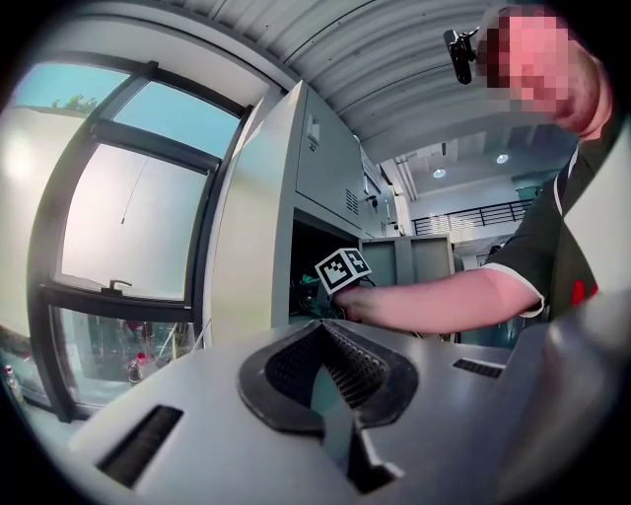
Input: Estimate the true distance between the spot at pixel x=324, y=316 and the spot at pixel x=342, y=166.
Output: 41.4 cm
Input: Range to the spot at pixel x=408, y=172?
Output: 459.8 cm
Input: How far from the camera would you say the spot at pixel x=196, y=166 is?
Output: 65.7 cm
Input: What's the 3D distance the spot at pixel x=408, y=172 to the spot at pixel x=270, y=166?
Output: 616.4 cm
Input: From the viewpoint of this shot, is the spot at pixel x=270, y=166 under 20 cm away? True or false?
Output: false
